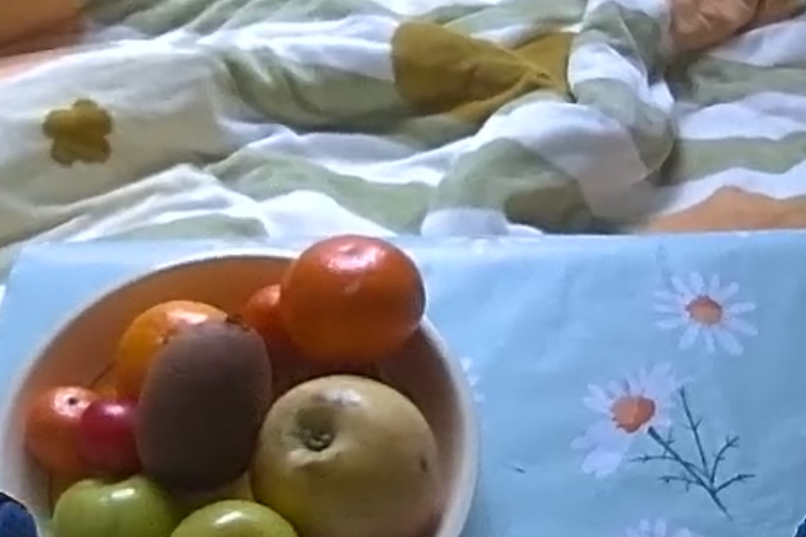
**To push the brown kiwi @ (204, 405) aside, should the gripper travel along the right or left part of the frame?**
Left.

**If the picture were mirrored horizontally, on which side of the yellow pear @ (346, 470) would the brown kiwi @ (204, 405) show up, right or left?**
Right.

